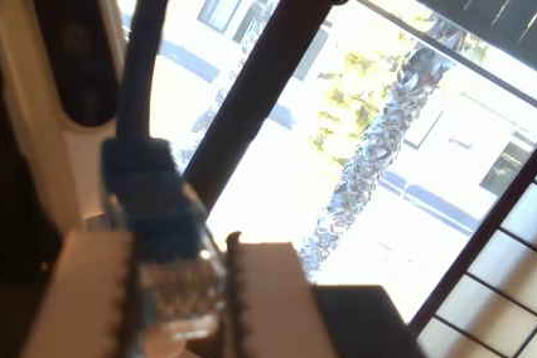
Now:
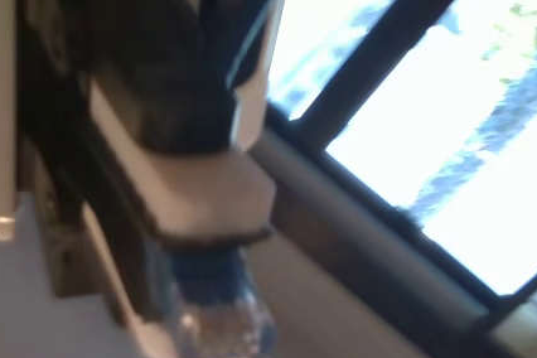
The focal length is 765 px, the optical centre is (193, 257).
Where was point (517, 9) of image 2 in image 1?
[340, 97]
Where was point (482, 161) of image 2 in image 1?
[335, 237]
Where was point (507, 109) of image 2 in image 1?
[347, 186]
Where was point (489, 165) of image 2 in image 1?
[344, 240]
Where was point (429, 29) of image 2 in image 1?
[265, 124]
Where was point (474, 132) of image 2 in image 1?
[324, 212]
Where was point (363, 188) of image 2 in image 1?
hidden
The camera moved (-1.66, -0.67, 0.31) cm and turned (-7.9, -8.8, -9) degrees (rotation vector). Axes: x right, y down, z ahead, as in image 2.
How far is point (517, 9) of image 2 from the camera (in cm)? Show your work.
Match in image 1: (340, 97)
Lens distortion: small
Without the rotation = (340, 97) rotated by (7.9, 8.8, 9) degrees = (509, 10)
Shift in x = 509 - 517 = -8 px, too small to triangulate
Estimated depth ≈ 221.3 cm
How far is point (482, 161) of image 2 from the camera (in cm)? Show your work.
Match in image 1: (335, 237)
Lens distortion: small
Without the rotation = (335, 237) rotated by (7.9, 8.8, 9) degrees = (473, 161)
Shift in x = 473 - 482 = -9 px, too small to triangulate
Estimated depth ≈ 231.4 cm
